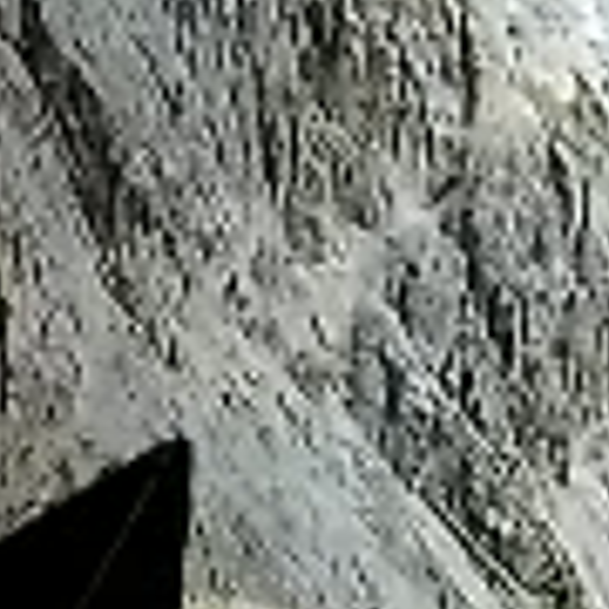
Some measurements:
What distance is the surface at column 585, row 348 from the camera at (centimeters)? Looking through the camera, the surface at column 585, row 348 is about 38.5 centimeters away.
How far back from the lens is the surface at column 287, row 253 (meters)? The camera sees the surface at column 287, row 253 at a depth of 0.420 meters.
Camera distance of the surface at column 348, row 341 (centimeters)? The estimated depth of the surface at column 348, row 341 from the camera is 41.4 centimeters.
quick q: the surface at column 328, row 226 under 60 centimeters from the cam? Yep.
